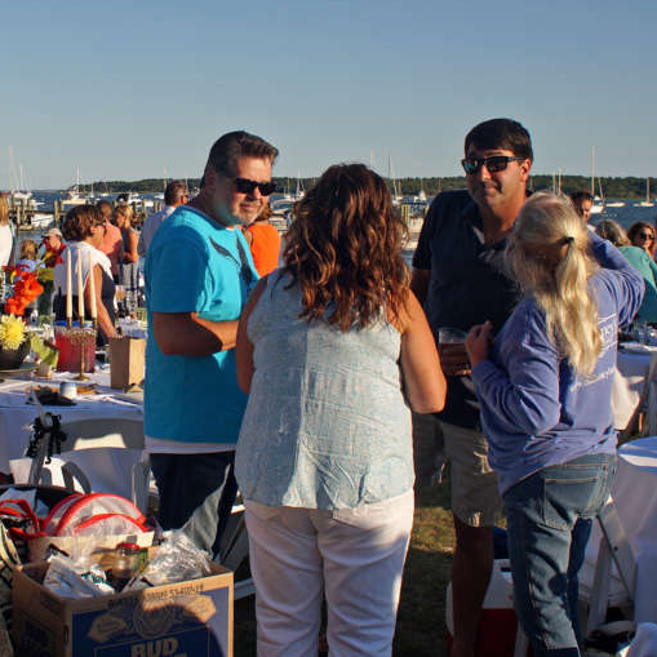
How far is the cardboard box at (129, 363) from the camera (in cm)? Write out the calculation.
Endpoints: (127, 335), (127, 390)
Physical size ~ 26.8 cm
Apparent size = 390 - 335 = 55 px
Focal length ~ 880 px
Distance = focal length * physical size / apparent size = 880 * 26.8 / 55 = 428.8 cm
